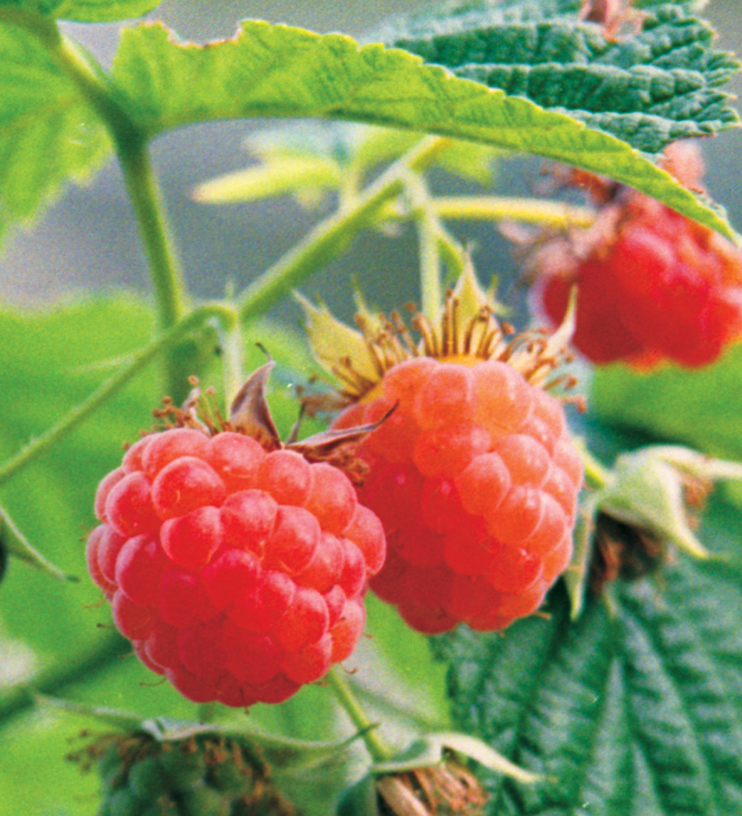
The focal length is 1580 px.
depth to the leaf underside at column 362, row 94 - 11.7 cm
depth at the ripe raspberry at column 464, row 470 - 11.1 cm
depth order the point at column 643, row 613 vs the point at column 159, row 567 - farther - the point at column 643, row 613
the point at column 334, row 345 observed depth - 12.4 cm
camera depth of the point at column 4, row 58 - 13.4 cm
